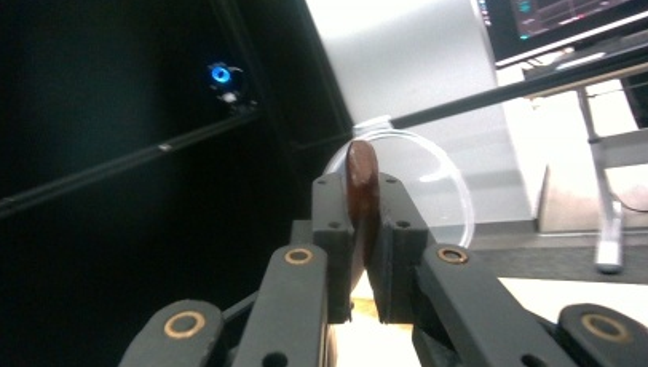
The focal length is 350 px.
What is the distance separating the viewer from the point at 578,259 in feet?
4.71

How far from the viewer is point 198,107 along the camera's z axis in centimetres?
133.9

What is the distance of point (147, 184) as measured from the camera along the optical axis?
1.16 m

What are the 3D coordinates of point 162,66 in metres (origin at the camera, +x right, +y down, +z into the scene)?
(-0.589, -0.427, 1.251)

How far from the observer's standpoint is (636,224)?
1.48 meters

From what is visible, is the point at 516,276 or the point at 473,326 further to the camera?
the point at 516,276

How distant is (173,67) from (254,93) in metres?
0.34

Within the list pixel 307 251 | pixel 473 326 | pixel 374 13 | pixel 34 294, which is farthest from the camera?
pixel 374 13

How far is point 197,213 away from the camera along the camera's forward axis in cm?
127.0

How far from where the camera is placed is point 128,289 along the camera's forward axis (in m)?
1.07

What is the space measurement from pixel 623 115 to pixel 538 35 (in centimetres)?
68.4

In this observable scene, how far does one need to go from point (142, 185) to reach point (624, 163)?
6.086ft

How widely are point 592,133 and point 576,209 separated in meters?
0.48

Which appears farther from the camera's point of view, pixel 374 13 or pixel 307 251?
pixel 374 13

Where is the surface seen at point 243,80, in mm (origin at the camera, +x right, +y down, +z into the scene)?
(-346, -442, 1484)

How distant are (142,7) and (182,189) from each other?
2.186ft

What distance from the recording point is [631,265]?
1291mm

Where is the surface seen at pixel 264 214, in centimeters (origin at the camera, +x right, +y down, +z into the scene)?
(-25.7, 13.4, 149.3)

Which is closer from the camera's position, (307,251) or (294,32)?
(307,251)

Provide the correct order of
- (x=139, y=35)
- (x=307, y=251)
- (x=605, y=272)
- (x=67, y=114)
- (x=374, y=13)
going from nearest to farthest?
(x=307, y=251) → (x=67, y=114) → (x=139, y=35) → (x=605, y=272) → (x=374, y=13)

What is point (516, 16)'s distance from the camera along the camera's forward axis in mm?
1401

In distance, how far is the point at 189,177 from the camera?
1.27 meters

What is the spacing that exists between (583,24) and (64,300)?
6.523 ft
